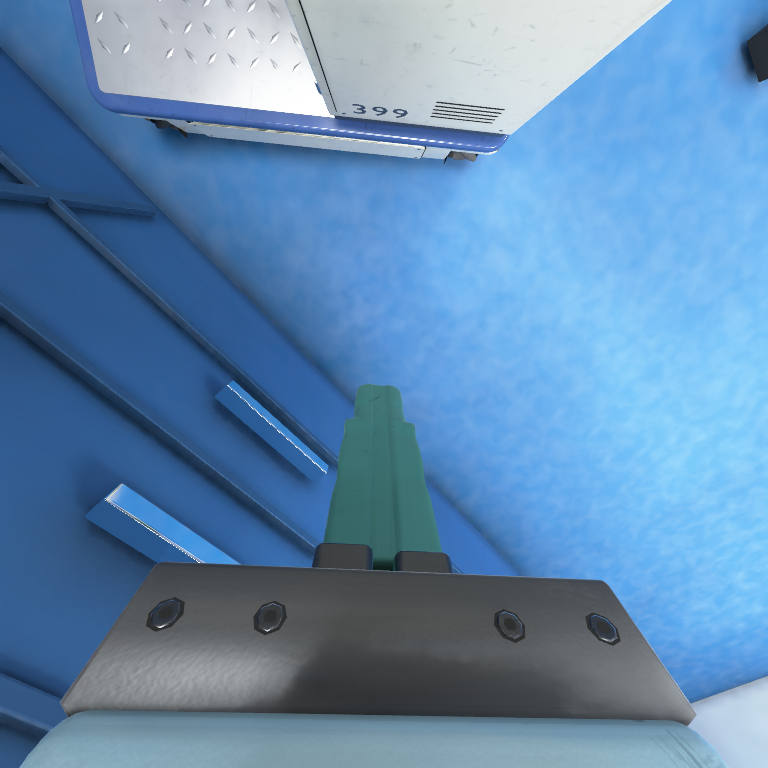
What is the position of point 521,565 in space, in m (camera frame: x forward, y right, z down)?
(1.056, 0.442, 0.583)

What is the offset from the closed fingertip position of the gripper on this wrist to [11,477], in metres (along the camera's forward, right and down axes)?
(0.060, -0.255, 0.057)

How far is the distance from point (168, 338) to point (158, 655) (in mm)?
482

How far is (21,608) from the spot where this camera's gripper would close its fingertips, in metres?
0.25

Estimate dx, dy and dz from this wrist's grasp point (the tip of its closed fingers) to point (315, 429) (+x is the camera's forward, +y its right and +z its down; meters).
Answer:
(0.431, -0.122, 0.075)

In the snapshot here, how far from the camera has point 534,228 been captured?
2.200 ft

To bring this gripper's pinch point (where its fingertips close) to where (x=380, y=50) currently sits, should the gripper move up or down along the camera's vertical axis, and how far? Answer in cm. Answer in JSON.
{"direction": "up", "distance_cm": 28.9}

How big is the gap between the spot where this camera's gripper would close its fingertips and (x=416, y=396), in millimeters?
655

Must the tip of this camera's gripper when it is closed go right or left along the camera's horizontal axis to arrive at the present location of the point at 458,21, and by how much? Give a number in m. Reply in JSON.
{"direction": "right", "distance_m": 0.056}

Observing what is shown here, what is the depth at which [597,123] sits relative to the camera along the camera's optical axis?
1.978ft

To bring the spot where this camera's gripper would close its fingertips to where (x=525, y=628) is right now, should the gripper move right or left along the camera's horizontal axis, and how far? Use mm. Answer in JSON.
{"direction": "right", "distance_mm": 25}

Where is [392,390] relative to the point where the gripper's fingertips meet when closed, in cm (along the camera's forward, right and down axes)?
(-1.0, 0.7, -0.5)

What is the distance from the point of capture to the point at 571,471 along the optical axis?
912 millimetres

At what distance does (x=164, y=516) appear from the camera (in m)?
0.25

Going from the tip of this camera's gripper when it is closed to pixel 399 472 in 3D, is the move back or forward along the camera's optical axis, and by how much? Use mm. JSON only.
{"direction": "back", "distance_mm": 68}

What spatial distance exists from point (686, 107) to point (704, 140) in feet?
0.23

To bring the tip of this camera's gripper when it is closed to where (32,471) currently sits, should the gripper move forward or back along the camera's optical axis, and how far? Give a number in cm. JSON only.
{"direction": "forward", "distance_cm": 7.1}

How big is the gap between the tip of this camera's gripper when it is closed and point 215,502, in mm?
271

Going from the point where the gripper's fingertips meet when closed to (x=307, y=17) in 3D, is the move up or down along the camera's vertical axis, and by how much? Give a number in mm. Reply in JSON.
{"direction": "up", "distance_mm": 280}

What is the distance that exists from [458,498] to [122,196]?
3.302ft
